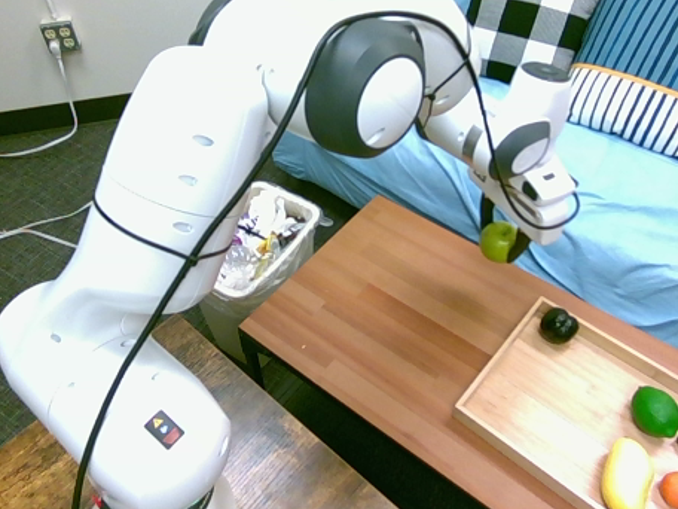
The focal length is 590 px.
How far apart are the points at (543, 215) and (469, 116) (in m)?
0.20
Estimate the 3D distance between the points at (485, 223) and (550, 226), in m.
0.18
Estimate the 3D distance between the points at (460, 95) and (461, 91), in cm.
0.6
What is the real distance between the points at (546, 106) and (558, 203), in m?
0.16
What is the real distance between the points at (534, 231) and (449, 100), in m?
0.39
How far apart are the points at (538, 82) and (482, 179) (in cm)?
24.6
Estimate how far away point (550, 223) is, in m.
0.87
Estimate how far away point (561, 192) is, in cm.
85.3
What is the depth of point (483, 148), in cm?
77.7
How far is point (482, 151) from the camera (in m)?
0.78
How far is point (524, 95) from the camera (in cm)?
78.0
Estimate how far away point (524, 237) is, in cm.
95.1
